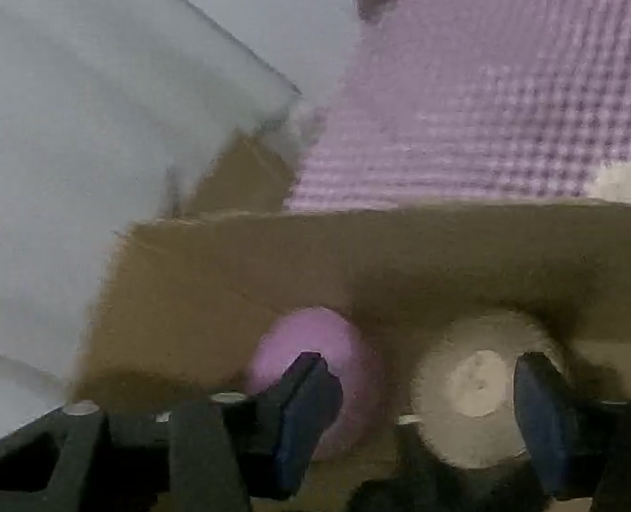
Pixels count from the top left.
Can you tell how far the surface at 16,66 is from the camera in inches? Roughly is fine. Answer in a sentence.
Along the camera's viewing axis, the surface at 16,66 is 39 inches out.

How much greater is the camera distance to the surface at 220,186 than to the surface at 221,422 in inches? Roughly is fine. Answer in a sentence.
Relative to the surface at 221,422, the surface at 220,186 is further back by 45 inches.

does the surface at 72,85 sit further than 50 inches away from the lens
No.

If I'm looking through this camera, how far away is the surface at 361,356 in inches? Roughly is fine. Answer in a sentence.
In camera coordinates, the surface at 361,356 has a depth of 12 inches.

Give the 3D distance separating the surface at 16,66 and the surface at 221,422. Answer in inches. Roughly is fine. Answer in a sentence.
Measured point to point, the surface at 16,66 and the surface at 221,422 are 42 inches apart.

Guess how far the surface at 249,57 is from the lens. Answer in inches. Roughly is fine. Answer in a sentence.
The distance from the camera to the surface at 249,57 is 48 inches.

Depth to the surface at 283,120, please. Answer in inches. Roughly is fine. Answer in a sentence.
The surface at 283,120 appears at a camera distance of 51 inches.

Next, the distance between the surface at 283,120 and the surface at 220,186. Answer in inches. Roughly is fine. Answer in a sentence.
A string stretched from the surface at 283,120 to the surface at 220,186 would measure 8 inches.

